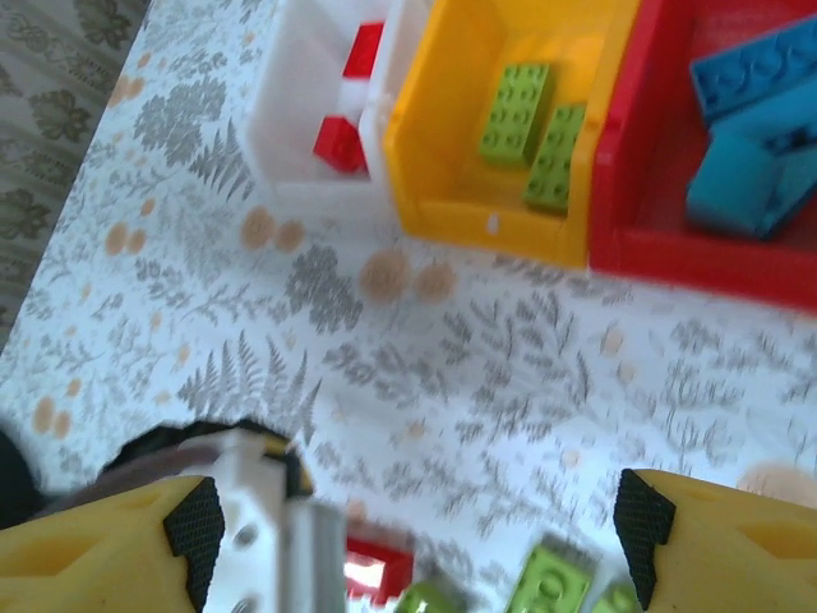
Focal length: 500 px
[request] If the picture were rotated 90 degrees clockwise, would the green lego @ x=512, y=133 appear below or above the red lego @ x=367, y=41?
[reply] below
[request] To get the green lego @ x=512, y=133 closer to the gripper, should someone slide it left or right in the camera image?
[reply] left
[request] After the wrist spins the camera 360 degrees about its viewing axis, where does the blue lego @ x=753, y=70 appear, left or right?
[reply] right
[request] Rotate the picture 90 degrees clockwise. Does the blue lego @ x=753, y=70 end up below or above the red lego @ x=367, y=41?
[reply] below
[request] Flicking between left and right images of a stereo camera here, which would appear to jump more: the red lego @ x=367, y=41 or the blue lego @ x=753, y=70?
[reply] the blue lego
